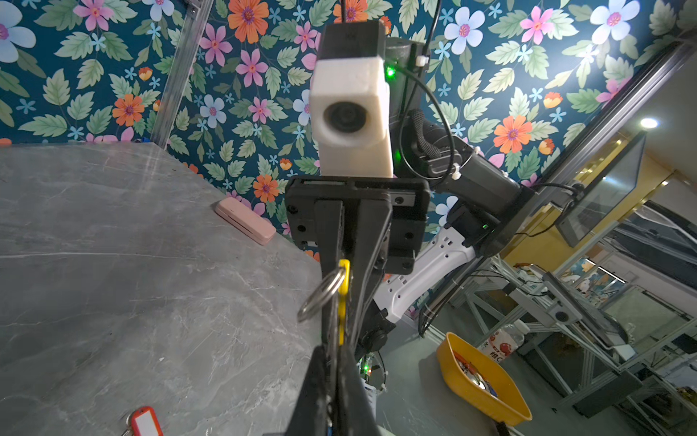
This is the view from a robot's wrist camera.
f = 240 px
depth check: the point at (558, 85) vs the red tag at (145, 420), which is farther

The point at (558, 85).

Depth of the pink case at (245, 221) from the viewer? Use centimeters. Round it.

66 centimeters.

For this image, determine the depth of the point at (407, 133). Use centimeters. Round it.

25 centimeters.

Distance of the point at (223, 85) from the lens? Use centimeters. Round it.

72 centimeters.

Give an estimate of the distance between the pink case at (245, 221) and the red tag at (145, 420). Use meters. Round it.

0.43 meters.

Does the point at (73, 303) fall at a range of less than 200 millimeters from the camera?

No.

